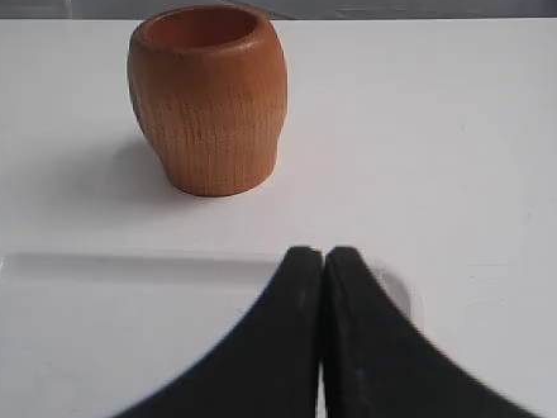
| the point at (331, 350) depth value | 4.0 inches. |
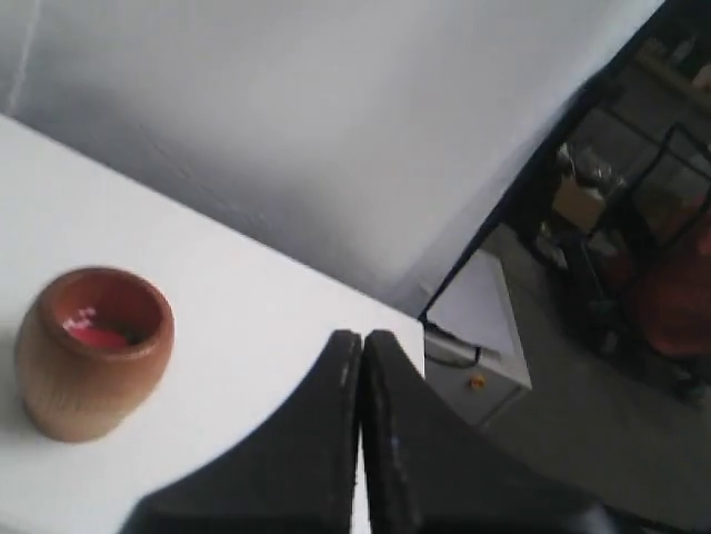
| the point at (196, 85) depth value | 27.1 inches. |
